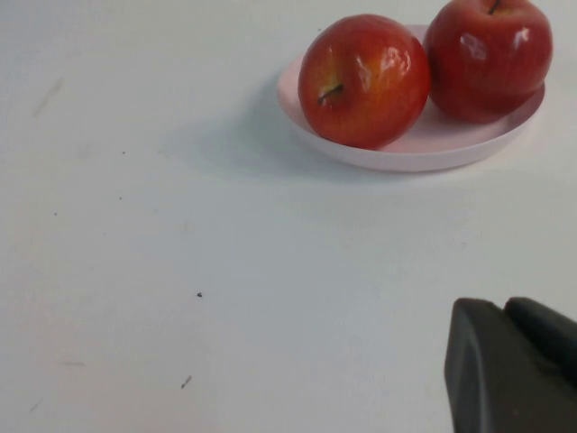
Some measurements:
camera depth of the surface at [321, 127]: 12.9 in
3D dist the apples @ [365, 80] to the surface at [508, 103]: 3.8 in
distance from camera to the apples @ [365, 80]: 12.0 in
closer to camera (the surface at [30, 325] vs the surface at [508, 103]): The surface at [30, 325]
